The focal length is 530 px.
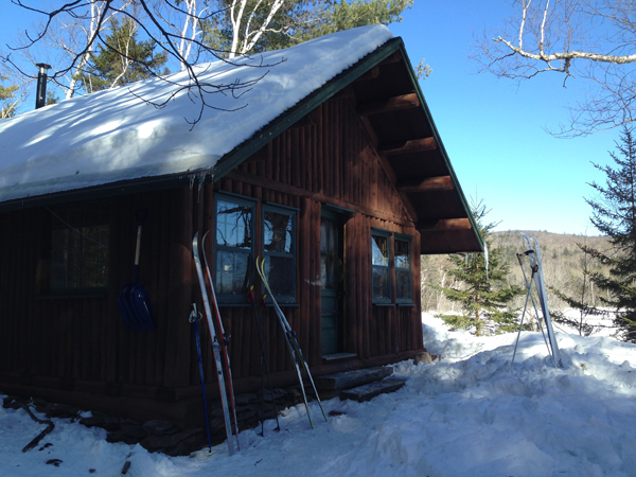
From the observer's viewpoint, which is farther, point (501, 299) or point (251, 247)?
point (501, 299)

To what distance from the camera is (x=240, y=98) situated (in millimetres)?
5867

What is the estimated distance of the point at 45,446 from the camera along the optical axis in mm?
5129

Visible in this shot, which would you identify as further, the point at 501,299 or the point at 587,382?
the point at 501,299

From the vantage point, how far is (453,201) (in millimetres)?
10914

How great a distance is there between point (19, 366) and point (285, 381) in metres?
3.43

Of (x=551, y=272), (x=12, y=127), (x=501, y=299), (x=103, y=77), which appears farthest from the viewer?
(x=551, y=272)

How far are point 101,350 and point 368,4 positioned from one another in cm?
2040

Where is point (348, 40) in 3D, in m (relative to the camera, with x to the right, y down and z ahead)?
(0.43, -2.84, 7.68)

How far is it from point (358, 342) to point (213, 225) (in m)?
3.80

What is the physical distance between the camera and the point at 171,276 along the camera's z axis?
18.3ft

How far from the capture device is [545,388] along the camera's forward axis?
6.05 m

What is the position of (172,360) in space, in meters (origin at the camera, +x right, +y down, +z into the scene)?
(-1.49, 1.25, 5.45)

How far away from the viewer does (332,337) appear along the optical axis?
28.4 feet

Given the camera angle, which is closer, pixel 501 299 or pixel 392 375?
pixel 392 375

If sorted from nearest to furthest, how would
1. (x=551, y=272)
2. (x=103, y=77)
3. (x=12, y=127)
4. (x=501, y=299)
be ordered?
(x=12, y=127) → (x=501, y=299) → (x=103, y=77) → (x=551, y=272)

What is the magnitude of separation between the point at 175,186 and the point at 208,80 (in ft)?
10.4

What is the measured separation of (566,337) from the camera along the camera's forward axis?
10859mm

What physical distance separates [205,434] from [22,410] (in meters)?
2.38

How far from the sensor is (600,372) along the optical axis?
286 inches

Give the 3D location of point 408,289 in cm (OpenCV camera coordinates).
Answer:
(183, 104, 1080)

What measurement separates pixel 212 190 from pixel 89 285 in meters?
1.90

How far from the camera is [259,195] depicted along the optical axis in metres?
6.78
